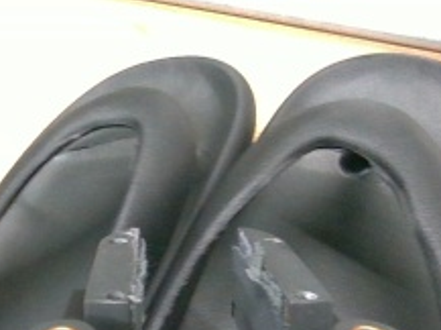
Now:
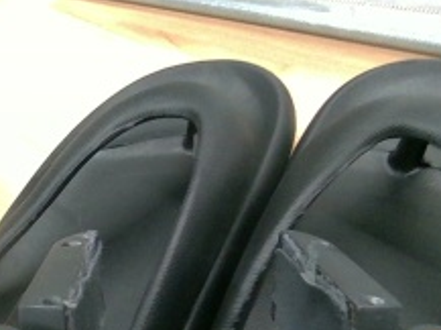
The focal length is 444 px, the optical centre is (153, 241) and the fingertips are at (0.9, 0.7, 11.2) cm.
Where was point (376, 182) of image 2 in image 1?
[327, 182]
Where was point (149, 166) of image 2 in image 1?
[111, 167]
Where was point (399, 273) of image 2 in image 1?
[335, 270]
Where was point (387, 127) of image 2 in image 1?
[314, 138]
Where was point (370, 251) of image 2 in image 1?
[313, 248]
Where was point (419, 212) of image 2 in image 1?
[362, 212]
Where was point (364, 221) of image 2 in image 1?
[311, 219]
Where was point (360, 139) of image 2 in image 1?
[289, 149]
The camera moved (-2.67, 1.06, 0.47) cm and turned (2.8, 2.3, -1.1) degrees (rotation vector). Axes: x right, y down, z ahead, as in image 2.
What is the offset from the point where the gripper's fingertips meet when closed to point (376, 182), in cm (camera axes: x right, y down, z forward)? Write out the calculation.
In image 1: (327, 182)
Lens distortion: small
With the camera's turn undone = (327, 182) rotated by (-2.8, -2.3, 1.1) degrees = (307, 208)
Parallax in x = 307 − 376 = -69 px
Pixels from centre = 307 − 153 = 154 px
Depth = (focal length × move right − pixels from centre × move ahead) ÷ parallax = (444 × (-2.67) − 154 × 0.47) ÷ (-69) = (-1185.48 − 72.38) ÷ (-69) = -1257.86 ÷ (-69) = 18.2 cm
Right of the camera = (x − centre x) × depth ÷ focal length = (376 − 153) × 18.2 ÷ 444 = 9.1 cm
Down from the camera = (y − centre y) × depth ÷ focal length = (182 − 241) × 18.2 ÷ 444 = -2.4 cm
From the fingertips = (right, down, depth) − fingertips = (9.1, -2.4, 18.2) − (0.9, 0.7, 11.2) = (8.2, -3.1, 7.0) cm
Would closing now pinch that exact spot? no
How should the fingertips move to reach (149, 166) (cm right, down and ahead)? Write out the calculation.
In image 1: (111, 167)
Lens distortion: small
With the camera's turn undone = (111, 167) rotated by (-2.8, -2.3, 1.1) degrees = (95, 188)
Parallax in x = 95 − 149 = -54 px
Pixels from centre = 95 − 153 = -58 px
Depth = (focal length × move right − pixels from centre × move ahead) ÷ parallax = (444 × (-2.67) − (-58) × 0.47) ÷ (-54) = (-1185.48 − (-27.26)) ÷ (-54) = -1158.22 ÷ (-54) = 21.4 cm
Right of the camera = (x − centre x) × depth ÷ focal length = (149 − 153) × 21.4 ÷ 444 = -0.2 cm
Down from the camera = (y − centre y) × depth ÷ focal length = (166 − 241) × 21.4 ÷ 444 = -3.6 cm
From the fingertips = (right, down, depth) − fingertips = (-0.2, -3.6, 21.4) − (0.9, 0.7, 11.2) = (-1.1, -4.3, 10.2) cm
Would closing now pinch that exact spot? no
